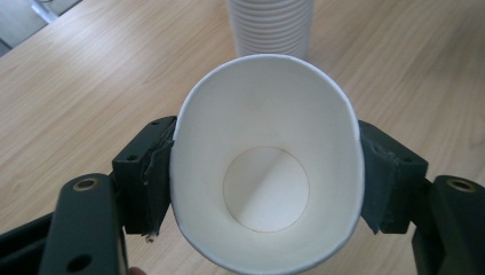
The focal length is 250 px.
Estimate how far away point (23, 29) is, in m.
1.495
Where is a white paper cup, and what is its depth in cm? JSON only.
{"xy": [267, 160], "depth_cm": 13.5}
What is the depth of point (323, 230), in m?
0.089
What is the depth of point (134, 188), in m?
0.074
